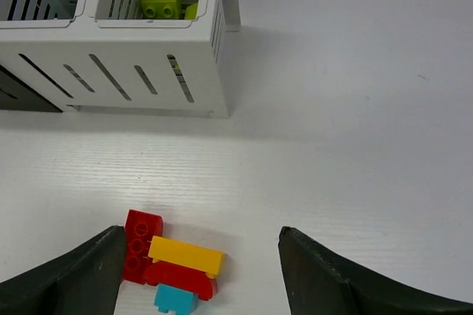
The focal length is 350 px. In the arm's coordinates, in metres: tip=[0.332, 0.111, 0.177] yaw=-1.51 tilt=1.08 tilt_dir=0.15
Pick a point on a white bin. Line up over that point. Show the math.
White bin: at (69, 34)
Going straight down, the gripper lands at: (237, 249)
Error right in the image ~ -0.104 m
Error up in the image ~ 0.147 m
Image right, in the arm's axes = (cos(yaw), sin(yaw)) = (cos(-1.51), sin(-1.51)) = (0.061, -0.998)
Image up, in the arm's axes = (-sin(yaw), cos(yaw)) = (0.998, 0.061)
Move = error right * image right + error up * image up = -0.104 * (0.061, -0.998) + 0.147 * (0.998, 0.061) = (0.140, 0.113) m
New position = tip + move = (0.332, 0.111) + (0.140, 0.113) = (0.472, 0.224) m
Distance to move = sqrt(0.140**2 + 0.113**2) = 0.180 m
Lined up before the move (within 0.02 m)? 0.180 >= 0.02, so no
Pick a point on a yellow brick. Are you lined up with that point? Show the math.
Yellow brick: at (192, 257)
Going straight down, the gripper lands at: (237, 249)
Error right in the image ~ -0.035 m
Error up in the image ~ -0.007 m
Image right, in the arm's axes = (cos(yaw), sin(yaw)) = (cos(-1.51), sin(-1.51)) = (0.061, -0.998)
Image up, in the arm's axes = (-sin(yaw), cos(yaw)) = (0.998, 0.061)
Move = error right * image right + error up * image up = -0.035 * (0.061, -0.998) + (-0.007) * (0.998, 0.061) = (-0.009, 0.035) m
New position = tip + move = (0.332, 0.111) + (-0.009, 0.035) = (0.323, 0.146) m
Distance to move = sqrt((-0.009)**2 + 0.035**2) = 0.036 m
Lined up (within 0.02 m)? 0.036 >= 0.02, so no
